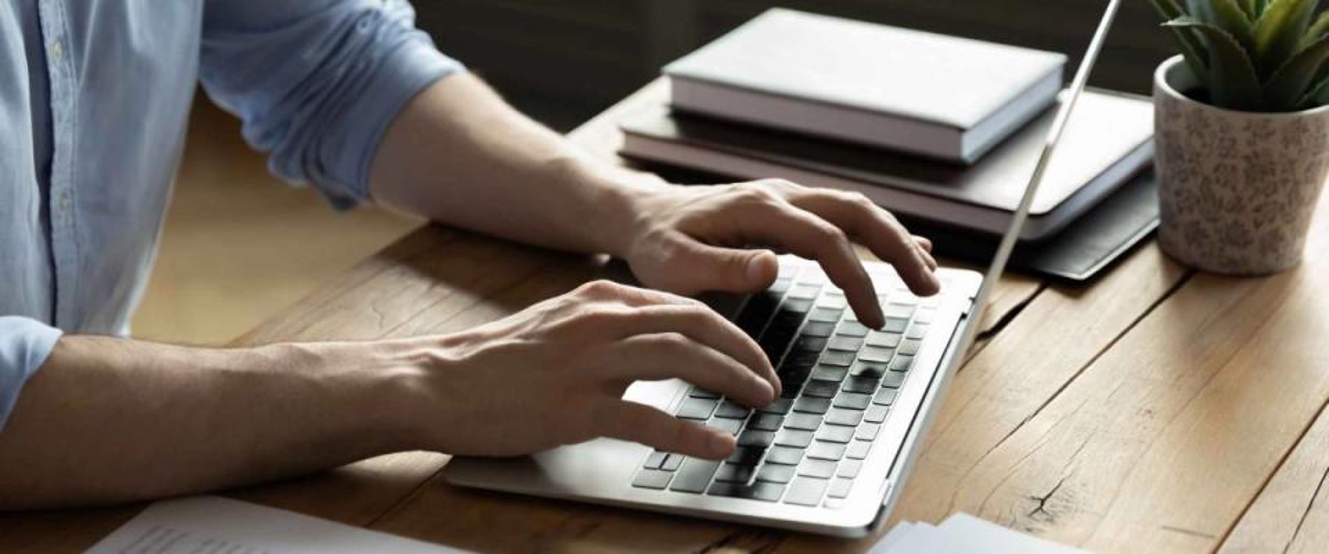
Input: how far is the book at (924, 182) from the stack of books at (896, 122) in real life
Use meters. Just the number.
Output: 0.05
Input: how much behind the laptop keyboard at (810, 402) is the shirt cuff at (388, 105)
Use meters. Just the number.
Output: 0.32
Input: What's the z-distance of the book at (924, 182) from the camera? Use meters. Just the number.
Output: 1.59
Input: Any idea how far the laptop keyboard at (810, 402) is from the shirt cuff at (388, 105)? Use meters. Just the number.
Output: 0.45
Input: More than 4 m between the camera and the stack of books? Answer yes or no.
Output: no
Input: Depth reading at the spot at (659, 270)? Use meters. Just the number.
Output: 1.51
